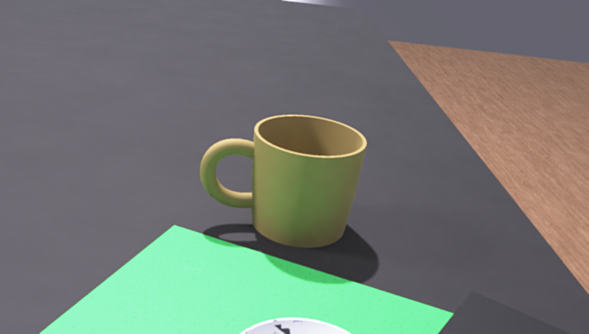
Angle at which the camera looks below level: 24°
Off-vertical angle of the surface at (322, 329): 40°
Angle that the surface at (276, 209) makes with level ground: 85°
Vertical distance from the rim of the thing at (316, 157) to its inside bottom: 61 millimetres
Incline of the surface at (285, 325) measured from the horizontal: 50°
